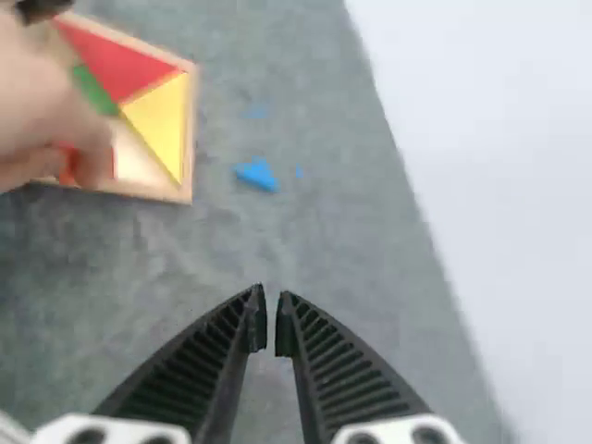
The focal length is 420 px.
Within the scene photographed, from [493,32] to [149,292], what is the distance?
18.44 inches

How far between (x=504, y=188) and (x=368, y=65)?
23.1cm

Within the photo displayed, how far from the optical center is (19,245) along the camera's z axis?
0.822 feet

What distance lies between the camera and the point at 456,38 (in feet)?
1.66

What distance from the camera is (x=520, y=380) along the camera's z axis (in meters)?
0.59

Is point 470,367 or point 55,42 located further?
point 470,367

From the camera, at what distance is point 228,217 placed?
1.130 feet

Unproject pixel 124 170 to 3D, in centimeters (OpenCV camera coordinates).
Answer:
(-12.7, -3.6, 29.5)

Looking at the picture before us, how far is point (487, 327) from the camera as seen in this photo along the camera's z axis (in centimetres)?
59.3

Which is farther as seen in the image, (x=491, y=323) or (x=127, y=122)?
(x=491, y=323)

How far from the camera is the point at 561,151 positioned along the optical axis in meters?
0.48

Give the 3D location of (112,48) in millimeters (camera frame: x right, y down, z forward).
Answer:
(-137, -124, 298)

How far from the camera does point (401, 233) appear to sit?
497 millimetres

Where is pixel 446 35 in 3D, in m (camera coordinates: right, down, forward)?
(0.173, -0.228, 0.512)

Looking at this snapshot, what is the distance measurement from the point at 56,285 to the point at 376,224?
1.038 ft

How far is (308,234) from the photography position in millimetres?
398

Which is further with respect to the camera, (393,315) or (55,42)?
(393,315)

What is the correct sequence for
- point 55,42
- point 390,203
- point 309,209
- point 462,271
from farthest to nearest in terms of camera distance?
point 462,271
point 390,203
point 309,209
point 55,42

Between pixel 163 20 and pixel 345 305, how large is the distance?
11.86 inches

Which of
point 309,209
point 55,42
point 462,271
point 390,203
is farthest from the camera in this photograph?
point 462,271

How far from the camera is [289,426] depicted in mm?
352

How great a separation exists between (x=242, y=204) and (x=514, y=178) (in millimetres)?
358

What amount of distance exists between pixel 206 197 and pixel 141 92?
0.09 meters
